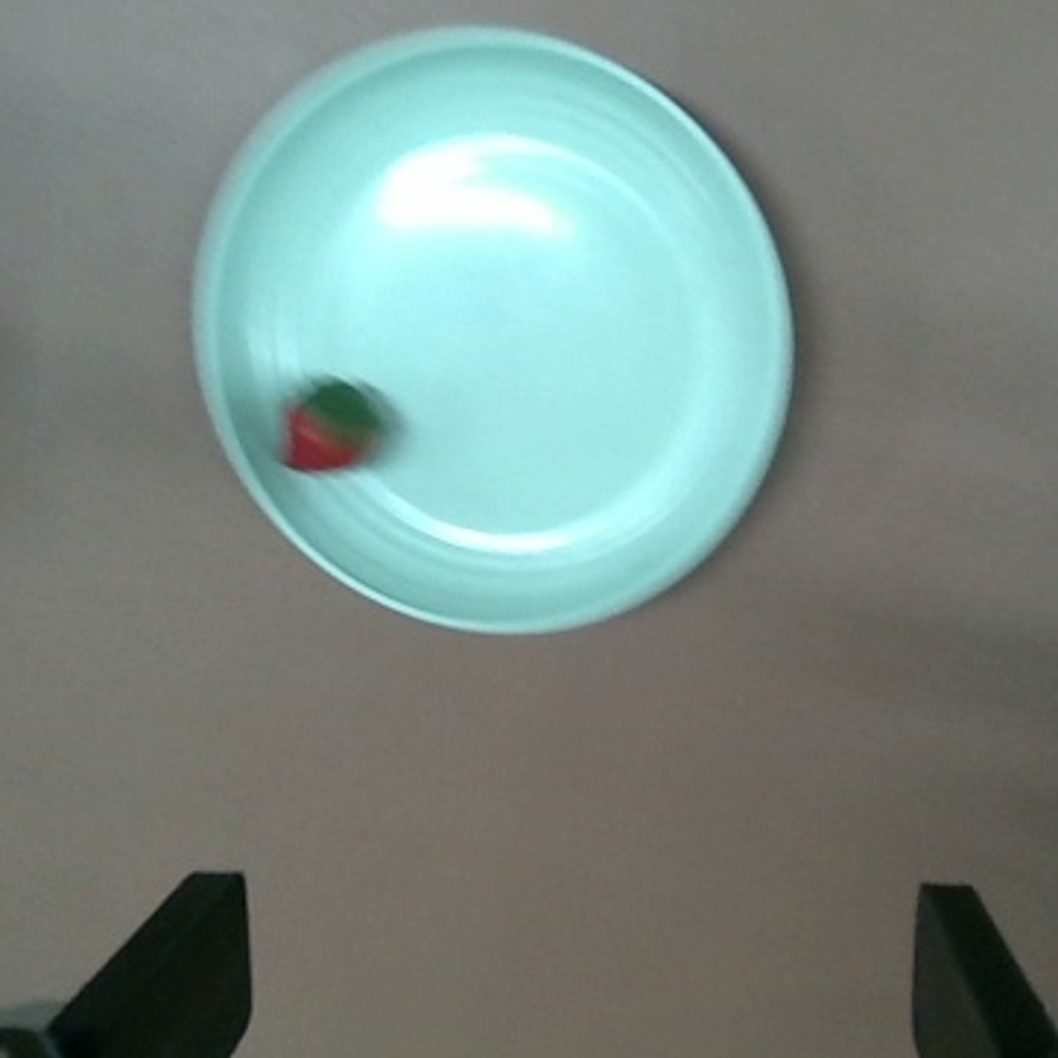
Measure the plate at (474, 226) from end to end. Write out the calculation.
Physical size ~ 19.9 cm
Opposite edges: (493, 30), (493, 629)
Apparent size = 629 - 30 = 599 px
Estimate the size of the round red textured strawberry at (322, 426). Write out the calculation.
Physical size ~ 3.2 cm
Opposite edges: (284, 426), (381, 426)
Apparent size = 381 - 284 = 97 px
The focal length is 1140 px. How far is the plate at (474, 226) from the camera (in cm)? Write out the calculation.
Distance from the camera = focal length * physical size / apparent size = 1140 * 19.9 / 599 = 37.9 cm
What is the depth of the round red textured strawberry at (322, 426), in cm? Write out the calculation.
Distance from the camera = focal length * physical size / apparent size = 1140 * 3.2 / 97 = 37.6 cm
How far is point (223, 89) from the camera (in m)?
0.39
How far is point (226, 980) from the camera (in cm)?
14.4
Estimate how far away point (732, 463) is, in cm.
38.2
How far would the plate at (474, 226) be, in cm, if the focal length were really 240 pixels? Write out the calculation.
Distance from the camera = focal length * physical size / apparent size = 240 * 19.9 / 599 = 8.0 cm
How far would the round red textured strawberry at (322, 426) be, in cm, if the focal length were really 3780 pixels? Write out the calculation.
Distance from the camera = focal length * physical size / apparent size = 3780 * 3.2 / 97 = 124.7 cm
